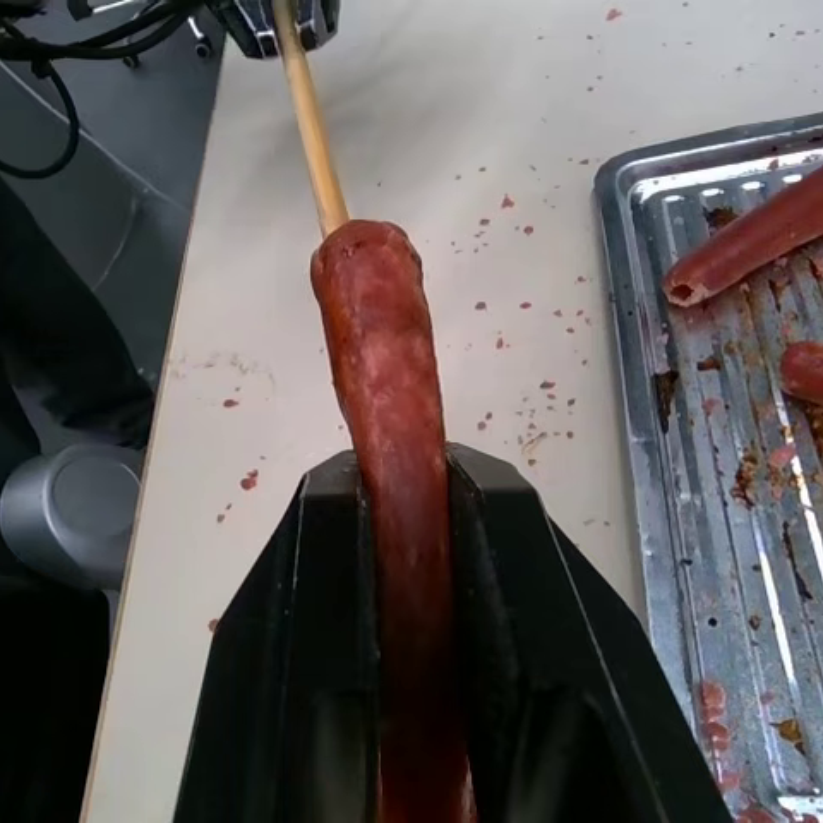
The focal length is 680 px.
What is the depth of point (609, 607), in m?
0.064
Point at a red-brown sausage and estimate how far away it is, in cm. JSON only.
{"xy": [813, 206], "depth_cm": 20.4}
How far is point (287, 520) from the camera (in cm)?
7.7
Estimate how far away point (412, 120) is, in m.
0.313
